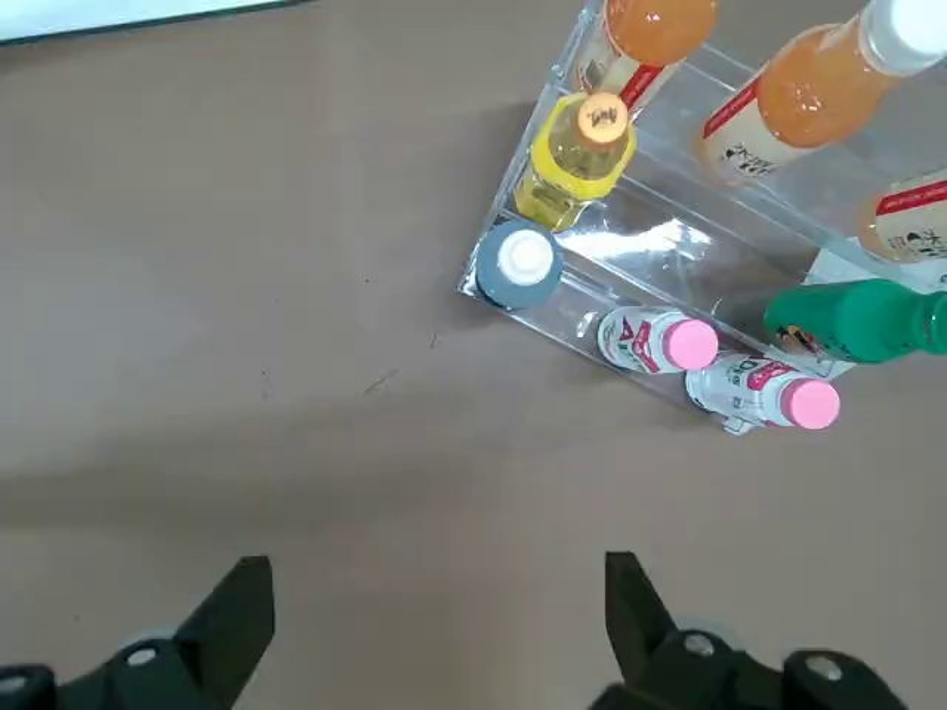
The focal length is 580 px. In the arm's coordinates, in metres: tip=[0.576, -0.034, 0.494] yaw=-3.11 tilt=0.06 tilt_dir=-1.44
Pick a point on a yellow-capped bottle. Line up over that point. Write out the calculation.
Yellow-capped bottle: pixel (583, 147)
Going straight down, the gripper lands at: (472, 383)
Gap right in the picture ~ 0.071 m
Gap up in the picture ~ 0.166 m
Picture right, in the arm's axes = (cos(yaw), sin(yaw)) = (cos(-3.11), sin(-3.11)) = (-1.000, -0.032)
Picture up, in the arm's axes = (-sin(yaw), cos(yaw)) = (0.032, -1.000)
Move = gap right * picture right + gap up * picture up = 0.071 * (-1.000, -0.032) + 0.166 * (0.032, -1.000) = (-0.066, -0.168) m
Goal = tip + move = (0.576, -0.034) + (-0.066, -0.168) = (0.510, -0.202) m
Distance to move = sqrt((-0.066)**2 + (-0.168)**2) = 0.180 m
Lined up already (within 0.02 m)? 0.180 >= 0.02, so no
